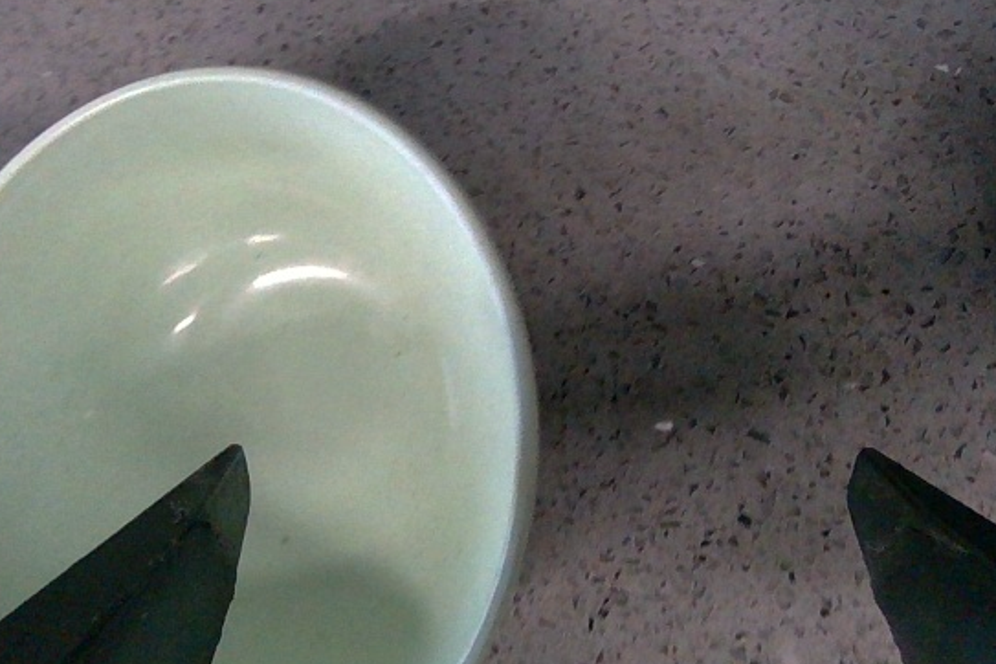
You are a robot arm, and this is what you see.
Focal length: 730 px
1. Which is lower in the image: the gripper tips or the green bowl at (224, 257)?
The gripper tips.
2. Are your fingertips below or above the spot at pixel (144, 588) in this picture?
Above.
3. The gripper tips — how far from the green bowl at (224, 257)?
0.10 m.
